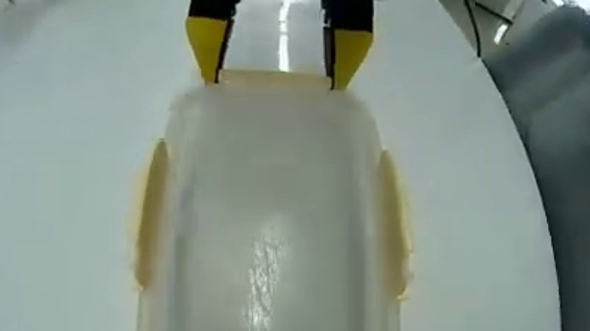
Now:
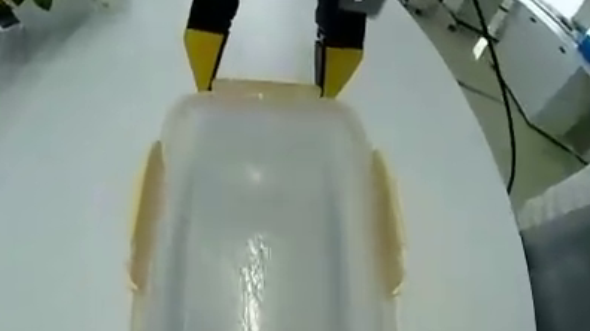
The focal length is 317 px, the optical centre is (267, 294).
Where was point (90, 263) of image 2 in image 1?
[161, 36]
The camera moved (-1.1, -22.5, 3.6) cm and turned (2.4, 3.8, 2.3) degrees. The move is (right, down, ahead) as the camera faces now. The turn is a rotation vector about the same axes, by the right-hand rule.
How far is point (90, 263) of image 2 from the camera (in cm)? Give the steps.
Same point in image 1: (161, 36)
Lens distortion: too large to triangulate
Depth ≈ 19.2 cm
